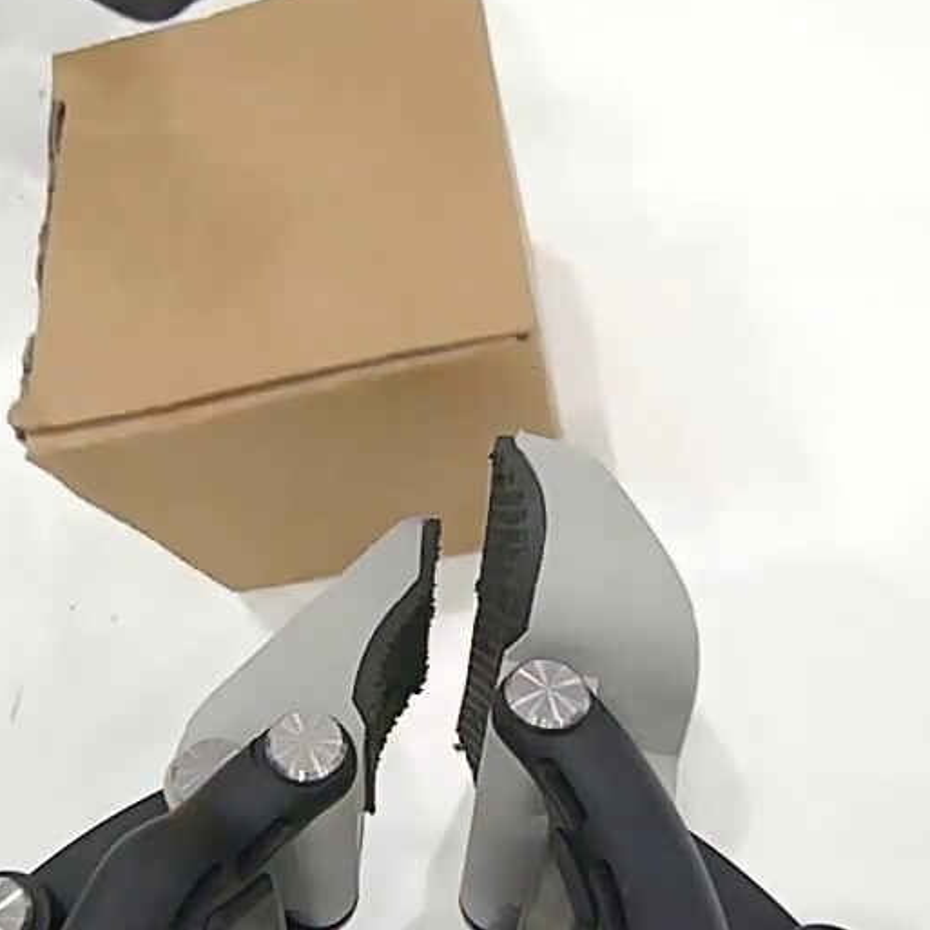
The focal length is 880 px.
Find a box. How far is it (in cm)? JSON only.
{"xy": [285, 348], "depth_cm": 13.0}
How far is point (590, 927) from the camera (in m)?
0.074
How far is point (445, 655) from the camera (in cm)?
18.5
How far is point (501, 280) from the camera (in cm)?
12.6
